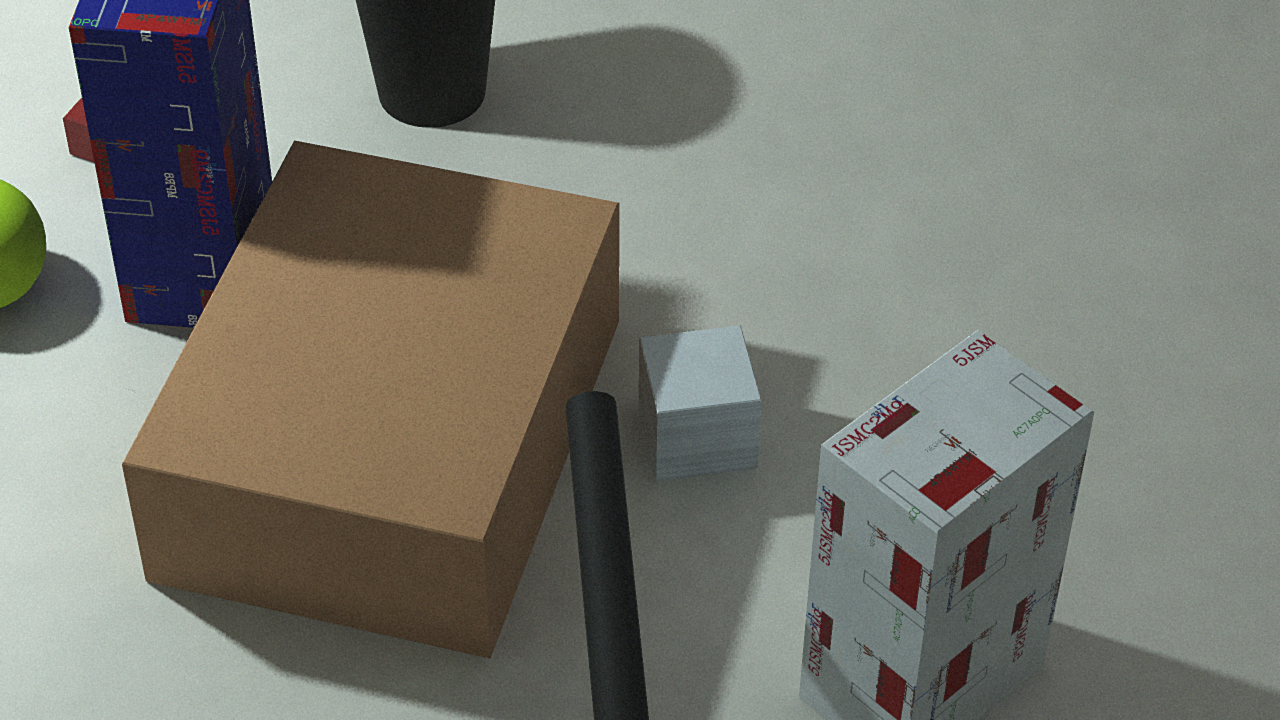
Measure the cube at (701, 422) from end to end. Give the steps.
True size ~ 6.8 cm
Edge pixels: (691, 331), (708, 473)
Size in the image = sqrt((708 - 691)**2 + (473 - 331)**2) = 143 px
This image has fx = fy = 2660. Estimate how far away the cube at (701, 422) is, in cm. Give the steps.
Depth = focal length * true size / size in the image = 2660 * 6.8 / 143 = 126.5 cm
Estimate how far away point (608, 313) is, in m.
1.303
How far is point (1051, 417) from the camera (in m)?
1.064
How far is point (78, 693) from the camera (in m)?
1.177
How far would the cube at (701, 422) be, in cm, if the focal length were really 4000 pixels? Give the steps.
Depth = focal length * true size / size in the image = 4000 * 6.8 / 143 = 190.2 cm
